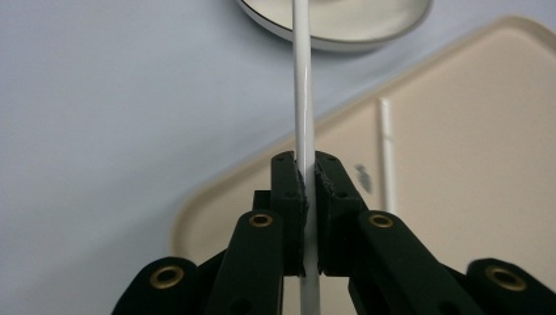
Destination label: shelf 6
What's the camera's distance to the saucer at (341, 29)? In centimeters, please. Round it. 25 cm
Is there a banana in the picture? No, there isn't.
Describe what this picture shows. A black gripper grasps a thin white stick above a pale surface, with a beige tray holding another white strip and part of a white dish with a dark rim nearby.
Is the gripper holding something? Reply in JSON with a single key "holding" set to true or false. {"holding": true}
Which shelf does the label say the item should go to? Shelf 6
